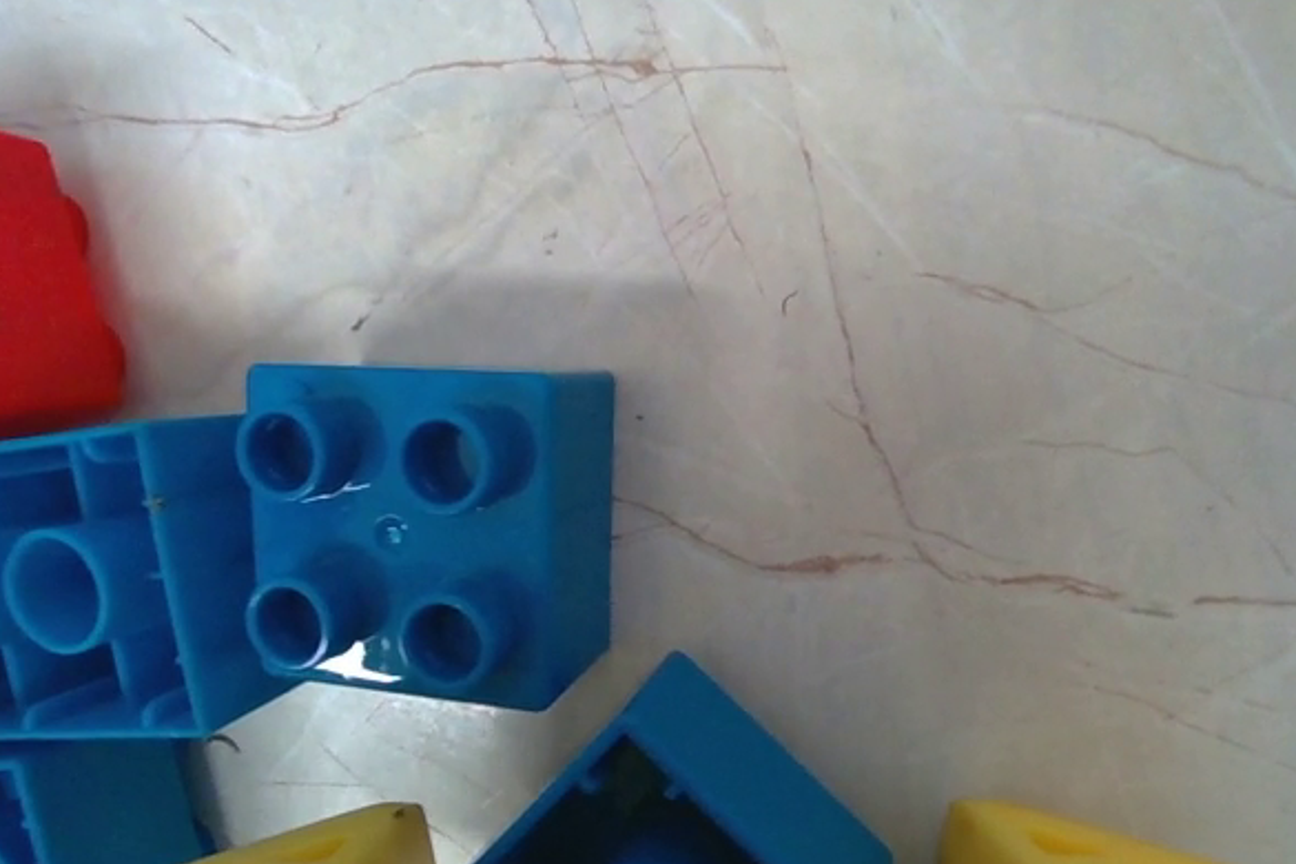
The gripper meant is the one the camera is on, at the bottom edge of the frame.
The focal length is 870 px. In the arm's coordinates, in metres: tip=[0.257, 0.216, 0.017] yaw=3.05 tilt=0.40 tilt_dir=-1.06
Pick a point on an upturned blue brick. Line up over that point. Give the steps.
Upturned blue brick: at (663, 856)
Going straight down, the gripper lands at: (683, 847)
Offset right in the picture ≈ 0.002 m
Offset up in the picture ≈ 0.007 m
Picture right, in the arm's axes = (cos(yaw), sin(yaw)) = (cos(3.05), sin(3.05)) = (-0.996, 0.091)
Picture up, in the arm's axes = (-sin(yaw), cos(yaw)) = (-0.091, -0.996)
Move = offset right × picture right + offset up × picture up = 0.002 × (-0.996, 0.091) + 0.007 × (-0.091, -0.996) = (-0.003, -0.007) m
Goal = tip + move = (0.257, 0.216) + (-0.003, -0.007) = (0.254, 0.209) m
Length of the move = √((-0.003)² + (-0.007)²) = 0.008 m
Lined up before moving (within 0.02 m)? 0.008 < 0.02, so yes
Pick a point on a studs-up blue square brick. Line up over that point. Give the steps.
Studs-up blue square brick: at (426, 537)
Going straight down, the gripper lands at: (683, 847)
Offset right in the picture ≈ -0.020 m
Offset up in the picture ≈ 0.035 m
Picture right, in the arm's axes = (cos(yaw), sin(yaw)) = (cos(3.05), sin(3.05)) = (-0.996, 0.091)
Picture up, in the arm's axes = (-sin(yaw), cos(yaw)) = (-0.091, -0.996)
Move = offset right × picture right + offset up × picture up = -0.020 × (-0.996, 0.091) + 0.035 × (-0.091, -0.996) = (0.017, -0.037) m
Goal = tip + move = (0.257, 0.216) + (0.017, -0.037) = (0.274, 0.179) m
Length of the move = √(0.017² + (-0.037)²) = 0.041 m
Lined up before moving (within 0.02 m)? 0.041 ≥ 0.02, so no
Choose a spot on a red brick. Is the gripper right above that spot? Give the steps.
Red brick: at (34, 284)
Going straight down, the gripper lands at: (683, 847)
Offset right in the picture ≈ -0.071 m
Offset up in the picture ≈ 0.062 m
Picture right, in the arm's axes = (cos(yaw), sin(yaw)) = (cos(3.05), sin(3.05)) = (-0.996, 0.091)
Picture up, in the arm's axes = (-sin(yaw), cos(yaw)) = (-0.091, -0.996)
Move = offset right × picture right + offset up × picture up = -0.071 × (-0.996, 0.091) + 0.062 × (-0.091, -0.996) = (0.065, -0.068) m
Goal = tip + move = (0.257, 0.216) + (0.065, -0.068) = (0.322, 0.148) m
Length of the move = √(0.065² + (-0.068)²) = 0.094 m
Lined up (within 0.02 m)? 0.094 ≥ 0.02, so no
